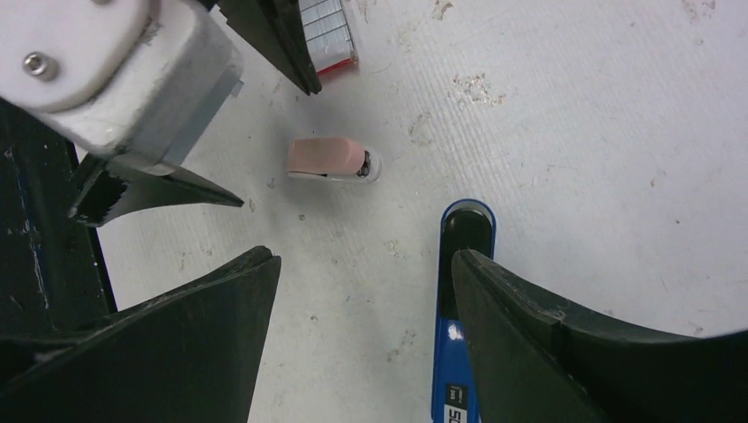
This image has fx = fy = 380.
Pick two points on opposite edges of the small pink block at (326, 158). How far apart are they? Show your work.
Actual size ≈ 6.6 cm
Endpoints: (288, 156), (380, 161)
Size in pixels = √((380 - 288)² + (161 - 156)²) = 92 px
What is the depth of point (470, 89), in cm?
27.1
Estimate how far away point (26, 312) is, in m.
0.356
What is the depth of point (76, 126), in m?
0.083
